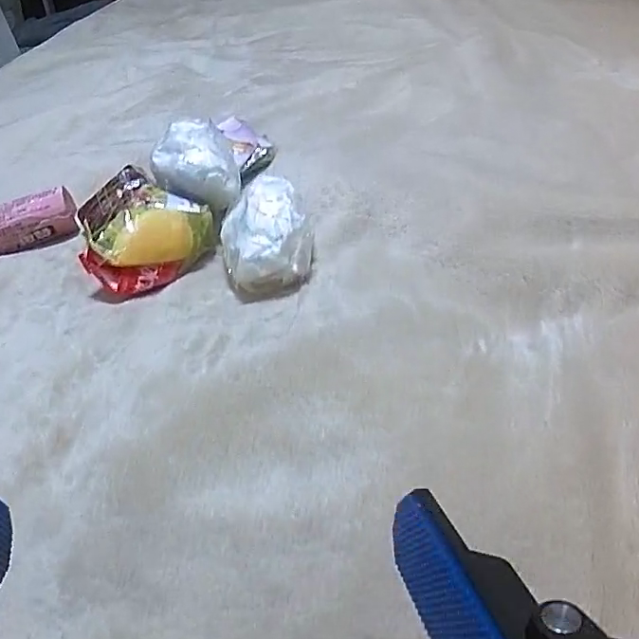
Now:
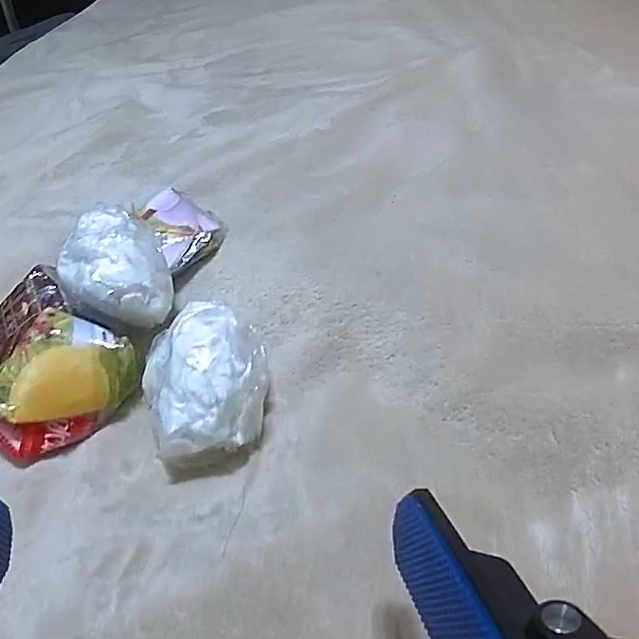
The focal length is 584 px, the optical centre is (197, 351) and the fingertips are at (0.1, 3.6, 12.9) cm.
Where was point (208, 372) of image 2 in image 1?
[275, 217]
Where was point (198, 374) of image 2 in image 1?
[268, 217]
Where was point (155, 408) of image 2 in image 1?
[231, 249]
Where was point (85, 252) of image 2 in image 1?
[178, 145]
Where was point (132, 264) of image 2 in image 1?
[214, 153]
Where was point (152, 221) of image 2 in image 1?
[222, 136]
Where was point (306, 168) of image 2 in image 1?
[337, 113]
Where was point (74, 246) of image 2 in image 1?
[168, 141]
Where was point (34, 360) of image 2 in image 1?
[135, 219]
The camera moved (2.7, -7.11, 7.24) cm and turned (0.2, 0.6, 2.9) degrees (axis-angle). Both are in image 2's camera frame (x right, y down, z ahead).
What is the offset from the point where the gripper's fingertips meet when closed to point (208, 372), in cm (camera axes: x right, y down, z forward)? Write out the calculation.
In image 1: (275, 217)
Lens distortion: small
Without the rotation = (275, 217) rotated by (-0.2, -0.6, -2.9) degrees = (262, 216)
Shift in y = 216 - 372 = -156 px
Pixels from centre = 216 - 351 = -135 px
Depth = (focal length * move down - pixels from centre * move ahead) / shift = (584 * (-7.11) - (-135) * 7.24) / (-156) = (-4152.24 - (-977.4)) / (-156) = -3174.84 / (-156) = 20.4 cm
Right of the camera = (x - centre x) * depth / focal length = (208 - 197) * 20.4 / 584 = 0.4 cm
Down from the camera = (y - centre y) * depth / focal length = (372 - 351) * 20.4 / 584 = 0.7 cm
Offset = (right, down, depth) - fingertips = (0.4, 0.7, 20.4) - (0.1, 3.6, 12.9) = (0.3, -2.9, 7.5) cm
Is that point where the fingertips would close? no
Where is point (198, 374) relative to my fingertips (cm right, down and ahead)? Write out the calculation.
In image 1: (268, 217)
Lens distortion: small
Without the rotation = (268, 217) rotated by (-0.2, -0.6, -2.9) degrees = (255, 216)
Shift in y = 216 - 374 = -158 px
Pixels from centre = 216 - 351 = -135 px
Depth = (focal length * move down - pixels from centre * move ahead) / shift = (584 * (-7.11) - (-135) * 7.24) / (-158) = (-4152.24 - (-977.4)) / (-158) = -3174.84 / (-158) = 20.1 cm
Right of the camera = (x - centre x) * depth / focal length = (198 - 197) * 20.1 / 584 = 0.0 cm
Down from the camera = (y - centre y) * depth / focal length = (374 - 351) * 20.1 / 584 = 0.8 cm
Offset = (right, down, depth) - fingertips = (0.0, 0.8, 20.1) - (0.1, 3.6, 12.9) = (-0.1, -2.8, 7.2) cm
Is that point where the fingertips would close? no
